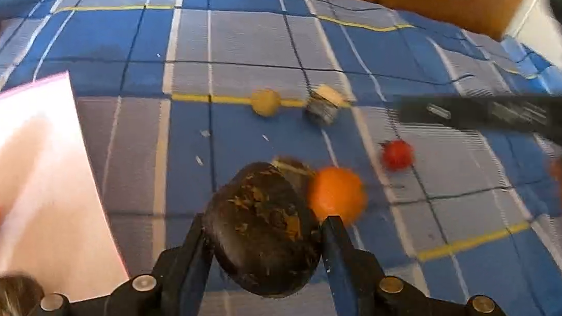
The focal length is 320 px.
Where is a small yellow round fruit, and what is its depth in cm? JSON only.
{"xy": [265, 102], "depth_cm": 25.9}
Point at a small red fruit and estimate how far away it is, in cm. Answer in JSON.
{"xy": [397, 154], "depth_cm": 24.7}
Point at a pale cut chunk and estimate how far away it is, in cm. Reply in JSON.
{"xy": [328, 94], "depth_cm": 26.0}
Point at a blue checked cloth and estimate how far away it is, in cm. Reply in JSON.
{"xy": [248, 48], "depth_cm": 32.5}
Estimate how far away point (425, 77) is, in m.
0.365
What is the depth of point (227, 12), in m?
0.366
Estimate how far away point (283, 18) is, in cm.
37.5
